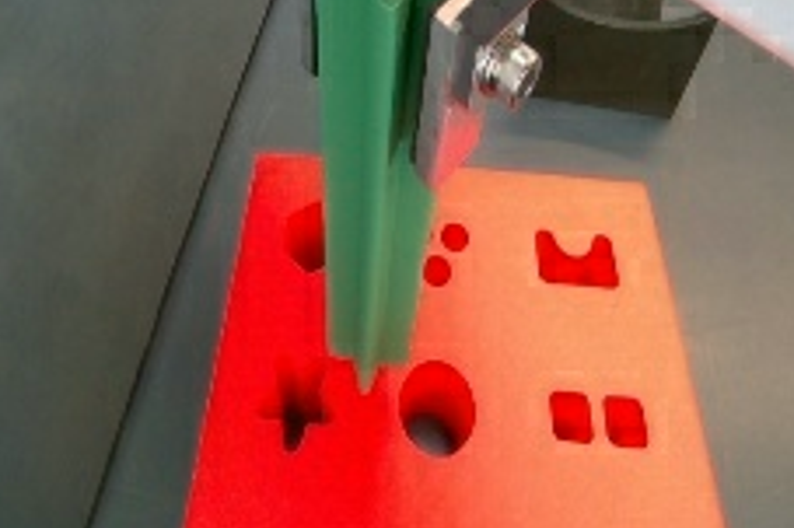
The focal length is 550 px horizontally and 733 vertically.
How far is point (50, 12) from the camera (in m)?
0.319
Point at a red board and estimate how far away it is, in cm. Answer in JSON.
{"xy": [575, 498], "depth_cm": 23.6}
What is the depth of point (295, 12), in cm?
47.1
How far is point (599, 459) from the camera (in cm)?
24.3
